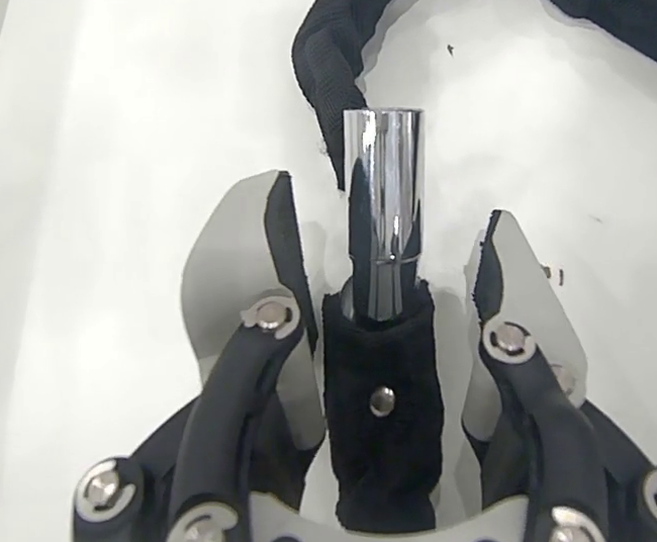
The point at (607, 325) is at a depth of 12.6 cm.
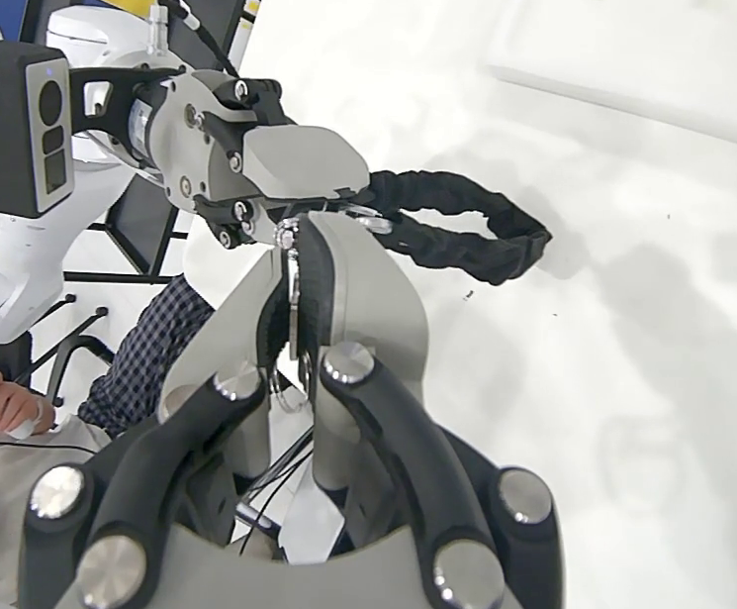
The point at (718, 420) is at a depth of 35.8 cm.
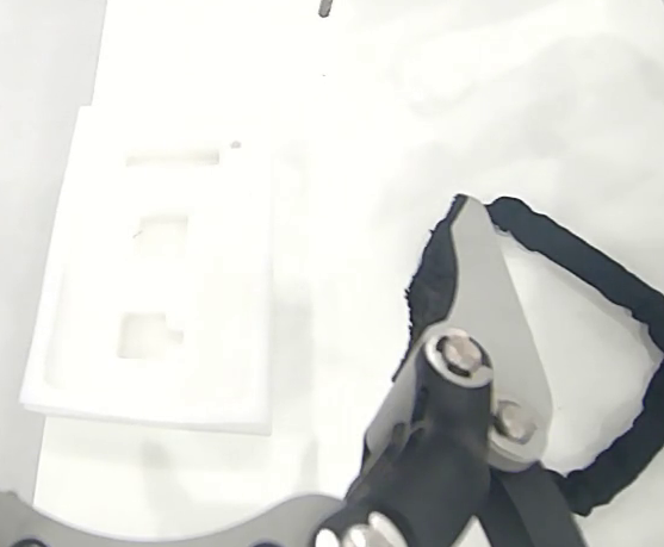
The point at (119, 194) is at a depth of 51.3 cm.
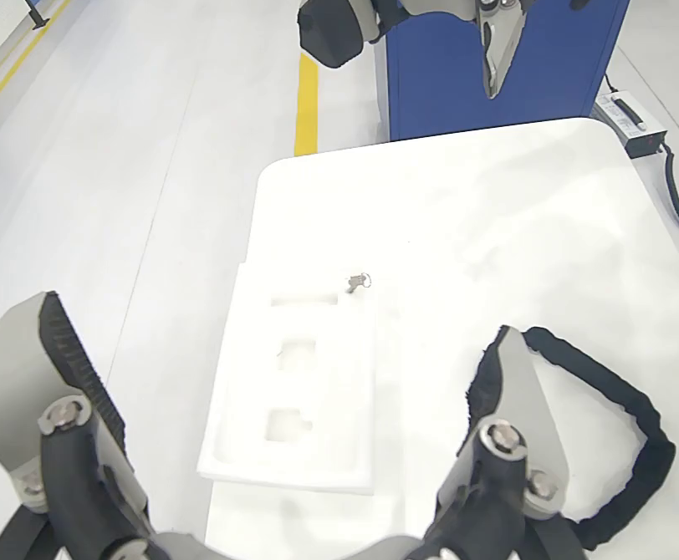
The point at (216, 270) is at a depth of 141.4 cm.
